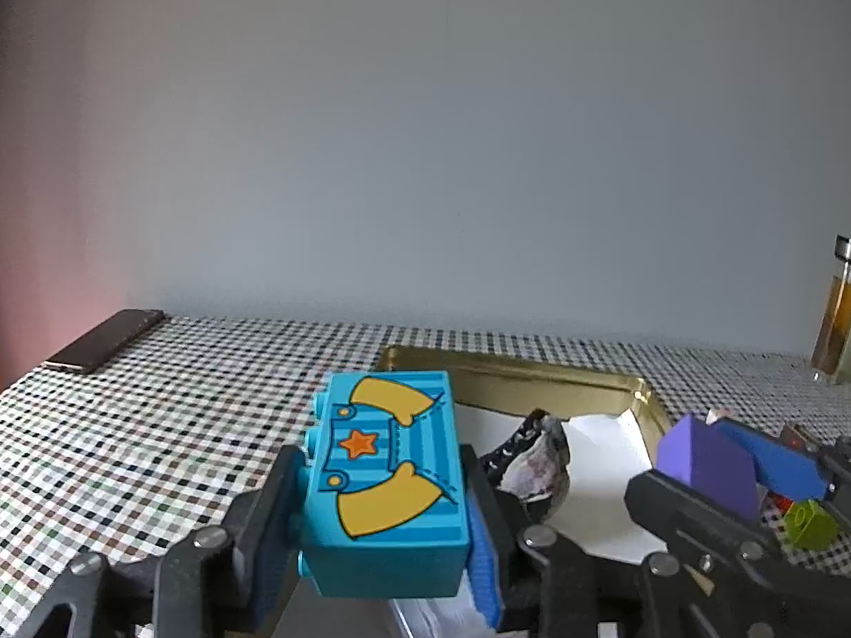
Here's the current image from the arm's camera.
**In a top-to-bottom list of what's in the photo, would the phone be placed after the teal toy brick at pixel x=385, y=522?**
no

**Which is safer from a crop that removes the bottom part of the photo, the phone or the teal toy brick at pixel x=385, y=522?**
the phone

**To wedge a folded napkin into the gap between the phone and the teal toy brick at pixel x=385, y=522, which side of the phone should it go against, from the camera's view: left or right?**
right

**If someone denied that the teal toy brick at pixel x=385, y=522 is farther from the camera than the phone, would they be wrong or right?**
right

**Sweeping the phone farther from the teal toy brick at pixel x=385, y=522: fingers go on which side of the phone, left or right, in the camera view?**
right

